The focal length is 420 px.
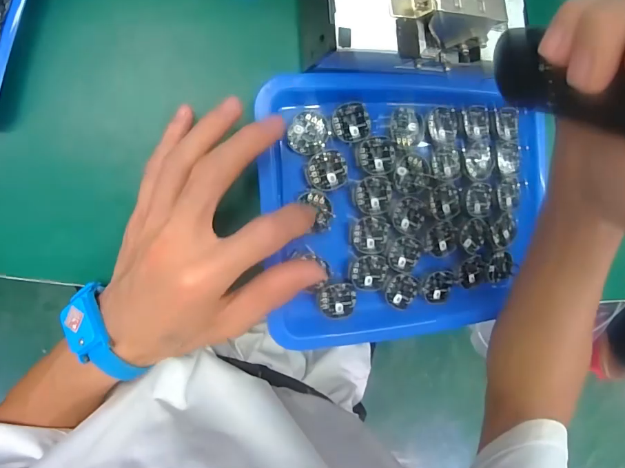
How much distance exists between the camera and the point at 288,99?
24.3 centimetres

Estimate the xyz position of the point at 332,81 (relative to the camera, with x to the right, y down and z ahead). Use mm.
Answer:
(14, -92, 245)

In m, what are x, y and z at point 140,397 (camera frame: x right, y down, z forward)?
(-0.121, 0.120, 0.272)

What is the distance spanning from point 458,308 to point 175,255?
211mm

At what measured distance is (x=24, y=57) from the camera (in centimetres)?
21.2

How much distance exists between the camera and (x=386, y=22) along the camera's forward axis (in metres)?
0.19

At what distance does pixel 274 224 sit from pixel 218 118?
61 millimetres

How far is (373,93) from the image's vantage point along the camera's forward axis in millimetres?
258

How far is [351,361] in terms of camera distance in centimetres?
48.8

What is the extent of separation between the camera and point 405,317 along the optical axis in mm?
293

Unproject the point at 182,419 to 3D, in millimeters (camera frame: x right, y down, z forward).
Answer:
(-89, 133, 272)

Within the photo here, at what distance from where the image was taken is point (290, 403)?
354 millimetres

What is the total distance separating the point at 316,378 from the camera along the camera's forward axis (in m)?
0.44

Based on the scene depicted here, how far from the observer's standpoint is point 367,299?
28.5cm
